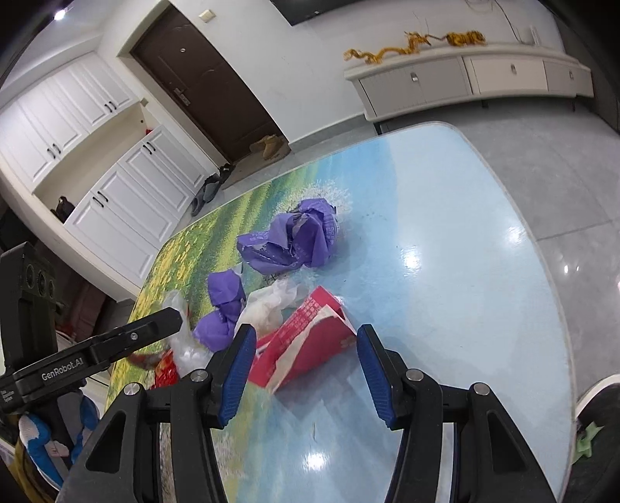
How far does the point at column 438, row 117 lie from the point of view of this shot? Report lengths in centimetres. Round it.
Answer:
101
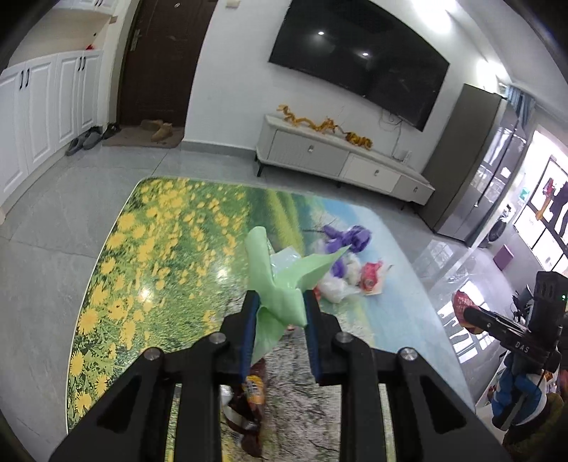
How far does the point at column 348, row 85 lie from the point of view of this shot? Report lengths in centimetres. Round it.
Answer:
132
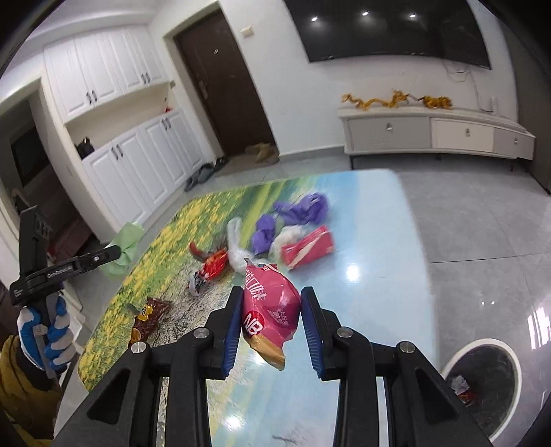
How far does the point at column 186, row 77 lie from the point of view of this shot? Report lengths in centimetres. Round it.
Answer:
185
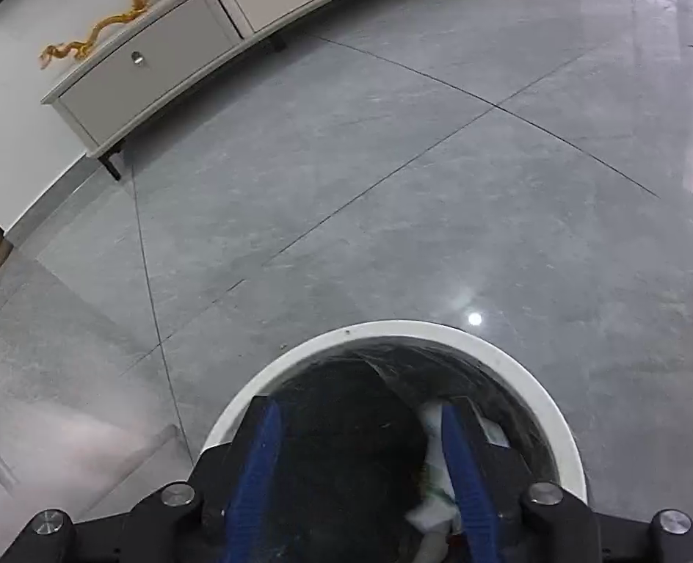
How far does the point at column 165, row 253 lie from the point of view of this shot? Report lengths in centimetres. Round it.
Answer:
98
